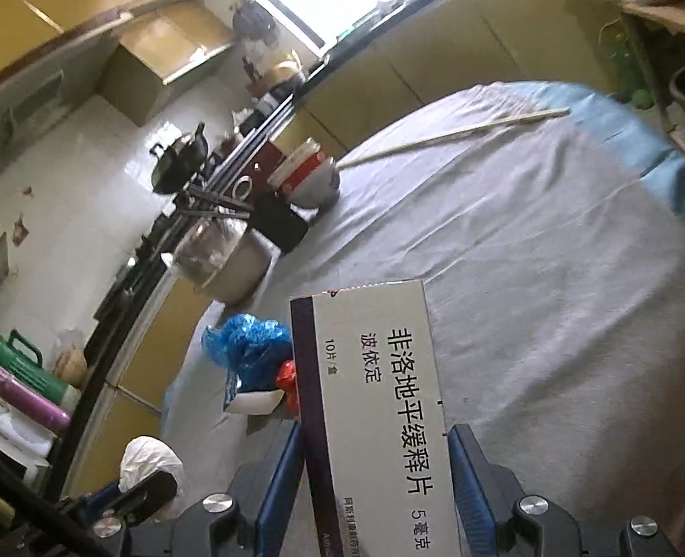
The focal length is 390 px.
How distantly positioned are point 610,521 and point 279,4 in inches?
96.21

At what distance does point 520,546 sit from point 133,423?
86.7cm

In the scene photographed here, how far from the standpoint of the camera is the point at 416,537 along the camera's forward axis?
0.290 feet

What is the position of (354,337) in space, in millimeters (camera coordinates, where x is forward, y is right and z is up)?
(115, 4, -18)

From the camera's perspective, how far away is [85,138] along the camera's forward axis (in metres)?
1.38

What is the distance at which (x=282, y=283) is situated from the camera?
618 millimetres

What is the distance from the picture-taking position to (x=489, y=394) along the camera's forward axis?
0.23 meters

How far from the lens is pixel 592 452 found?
0.503 feet

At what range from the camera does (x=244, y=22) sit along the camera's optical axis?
181.8 cm

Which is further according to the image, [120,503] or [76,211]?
[76,211]

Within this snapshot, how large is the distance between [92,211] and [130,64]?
69.0cm

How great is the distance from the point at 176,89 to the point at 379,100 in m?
1.02

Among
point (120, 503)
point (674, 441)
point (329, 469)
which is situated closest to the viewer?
point (329, 469)

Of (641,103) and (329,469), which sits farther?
(641,103)

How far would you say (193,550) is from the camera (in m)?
0.06

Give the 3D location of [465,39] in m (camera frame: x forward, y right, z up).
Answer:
(1.224, 0.444, 0.936)

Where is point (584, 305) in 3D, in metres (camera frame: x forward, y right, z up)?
(0.213, 0.155, -0.013)

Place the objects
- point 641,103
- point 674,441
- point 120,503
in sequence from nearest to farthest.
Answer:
1. point 674,441
2. point 120,503
3. point 641,103

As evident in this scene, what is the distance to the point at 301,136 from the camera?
60.70 inches

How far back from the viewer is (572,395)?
18.3 centimetres

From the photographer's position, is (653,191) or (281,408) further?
(281,408)

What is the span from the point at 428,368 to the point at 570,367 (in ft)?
0.46

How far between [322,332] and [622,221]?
235 mm
